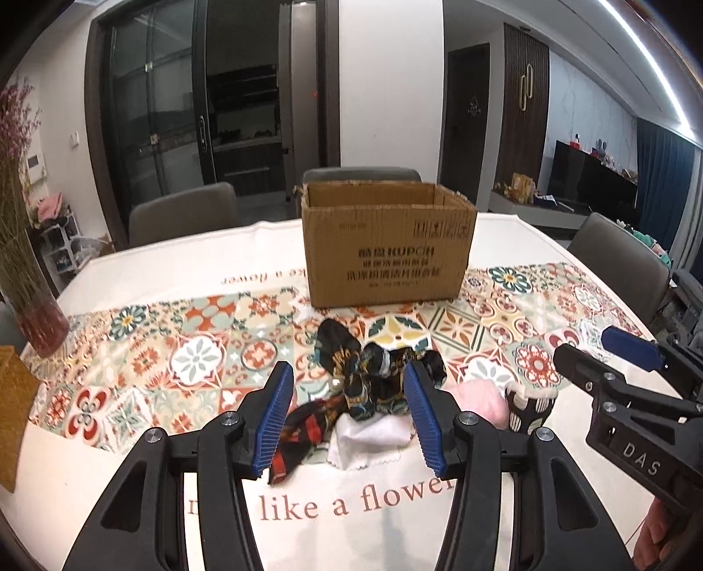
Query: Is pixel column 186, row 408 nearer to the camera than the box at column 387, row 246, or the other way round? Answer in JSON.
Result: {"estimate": "pixel column 186, row 408"}
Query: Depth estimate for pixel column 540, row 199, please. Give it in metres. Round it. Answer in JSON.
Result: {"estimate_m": 2.1}
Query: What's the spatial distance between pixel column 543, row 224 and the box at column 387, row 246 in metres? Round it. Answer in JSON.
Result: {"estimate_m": 2.8}
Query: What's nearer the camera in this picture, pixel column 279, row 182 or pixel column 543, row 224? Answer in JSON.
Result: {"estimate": "pixel column 543, row 224"}
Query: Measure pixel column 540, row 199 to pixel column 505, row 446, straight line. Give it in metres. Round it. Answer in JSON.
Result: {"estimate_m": 3.0}
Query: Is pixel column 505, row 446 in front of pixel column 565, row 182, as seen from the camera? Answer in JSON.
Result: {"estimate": true}
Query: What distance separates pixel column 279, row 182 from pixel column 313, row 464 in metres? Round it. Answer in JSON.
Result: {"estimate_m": 3.4}
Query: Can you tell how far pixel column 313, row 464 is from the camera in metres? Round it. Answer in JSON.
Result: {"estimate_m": 0.2}
